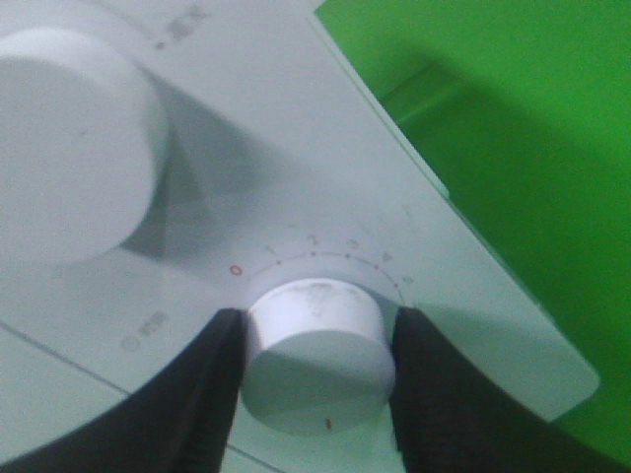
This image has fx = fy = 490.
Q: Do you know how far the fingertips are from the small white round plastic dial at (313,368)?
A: 1.4cm
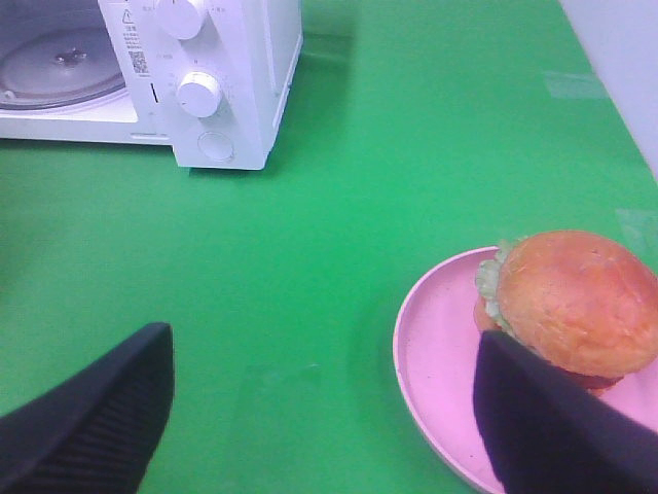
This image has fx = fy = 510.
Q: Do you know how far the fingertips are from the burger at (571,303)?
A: 21.1cm
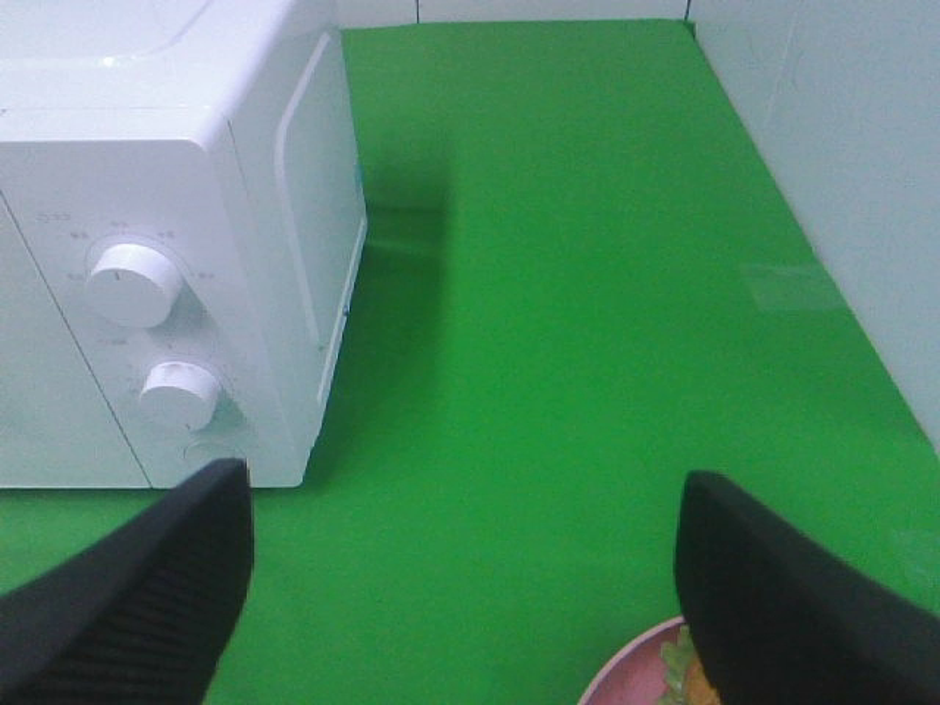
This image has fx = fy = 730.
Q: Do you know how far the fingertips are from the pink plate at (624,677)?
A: 27.3cm
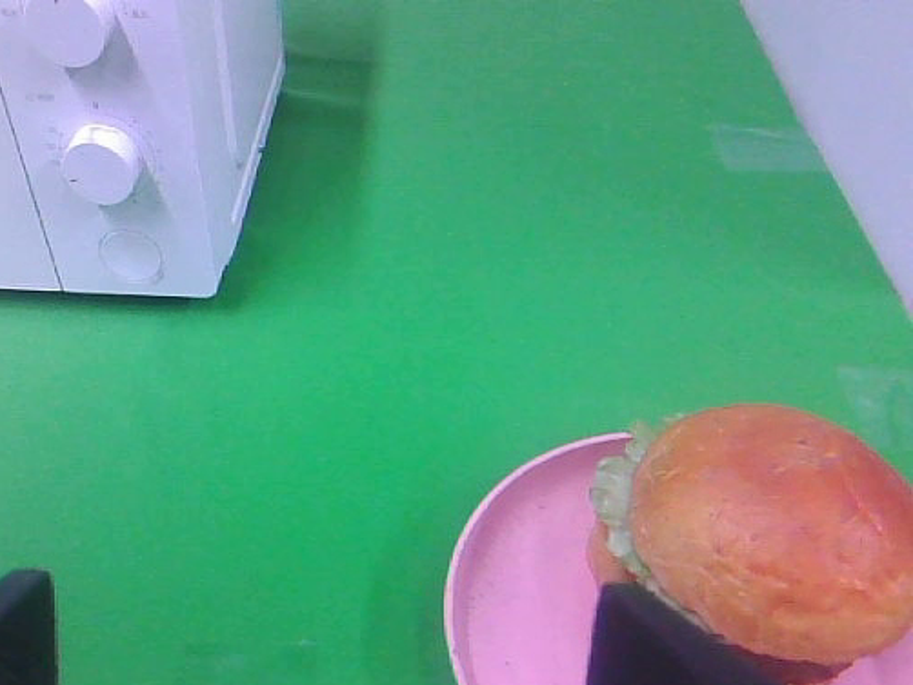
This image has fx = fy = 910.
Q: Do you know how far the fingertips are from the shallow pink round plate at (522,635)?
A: 28.1cm
